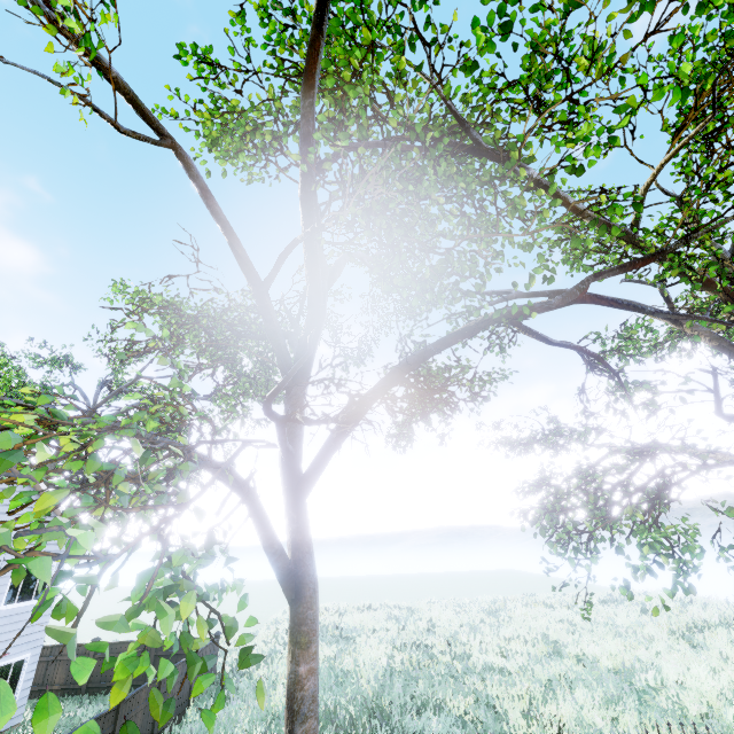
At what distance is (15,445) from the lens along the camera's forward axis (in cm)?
167

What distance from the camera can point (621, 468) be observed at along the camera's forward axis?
7.45 m

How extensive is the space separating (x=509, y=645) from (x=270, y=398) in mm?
22822

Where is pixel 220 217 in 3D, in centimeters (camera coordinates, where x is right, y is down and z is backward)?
(-266, -272, -666)

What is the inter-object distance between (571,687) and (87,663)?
20452mm

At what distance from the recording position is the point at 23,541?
9.54 feet

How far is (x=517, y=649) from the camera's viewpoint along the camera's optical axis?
19125mm

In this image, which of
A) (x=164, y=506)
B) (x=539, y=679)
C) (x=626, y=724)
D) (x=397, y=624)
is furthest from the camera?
(x=397, y=624)

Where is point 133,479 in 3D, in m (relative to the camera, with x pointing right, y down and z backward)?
(-2.52, 1.22, -3.96)

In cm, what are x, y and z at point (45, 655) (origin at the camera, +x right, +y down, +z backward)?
(-1437, 1288, -1639)

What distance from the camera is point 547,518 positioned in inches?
248

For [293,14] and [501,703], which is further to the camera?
[501,703]

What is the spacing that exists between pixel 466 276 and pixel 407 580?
2525 inches

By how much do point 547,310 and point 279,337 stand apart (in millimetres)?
4820

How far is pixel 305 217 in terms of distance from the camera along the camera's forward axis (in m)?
6.72

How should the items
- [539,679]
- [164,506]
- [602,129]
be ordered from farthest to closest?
[539,679] → [602,129] → [164,506]

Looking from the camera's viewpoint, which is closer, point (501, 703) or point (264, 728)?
point (264, 728)

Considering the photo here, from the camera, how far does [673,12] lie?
4301mm

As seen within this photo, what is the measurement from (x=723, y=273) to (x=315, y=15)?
6805 millimetres

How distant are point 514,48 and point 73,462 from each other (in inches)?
270

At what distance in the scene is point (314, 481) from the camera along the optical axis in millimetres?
6539

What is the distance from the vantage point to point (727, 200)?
5219mm

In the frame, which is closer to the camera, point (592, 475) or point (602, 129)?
point (602, 129)
